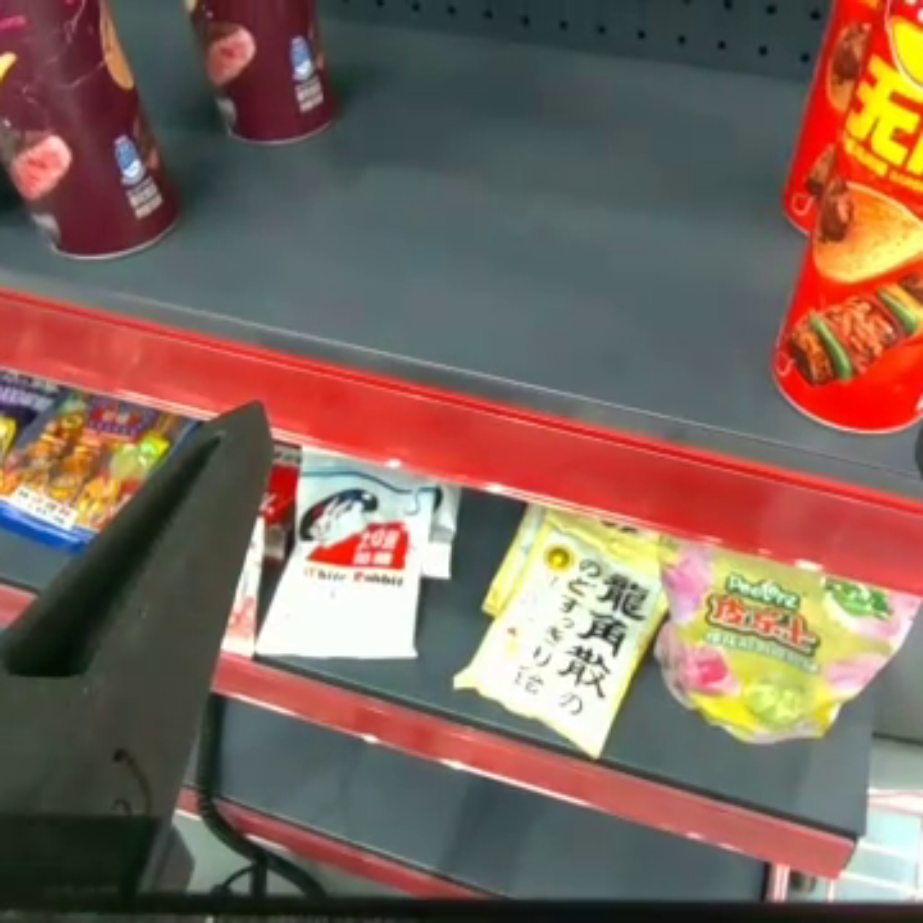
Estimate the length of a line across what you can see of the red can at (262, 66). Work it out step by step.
Real size ≈ 5.7 cm
Edges: (212, 76), (320, 55)
Size in the image = sqrt((320 - 212)^2 + (76 - 55)^2) = 110 px
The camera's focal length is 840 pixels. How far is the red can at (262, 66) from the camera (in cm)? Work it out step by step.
Distance = focal length * real size / size in the image = 840 * 5.7 / 110 = 43.5 cm
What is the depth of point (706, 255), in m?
0.395
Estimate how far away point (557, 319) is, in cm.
36.5
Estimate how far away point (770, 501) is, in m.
0.322
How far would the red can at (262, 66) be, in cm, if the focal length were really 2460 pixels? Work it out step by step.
Distance = focal length * real size / size in the image = 2460 * 5.7 / 110 = 127.5 cm
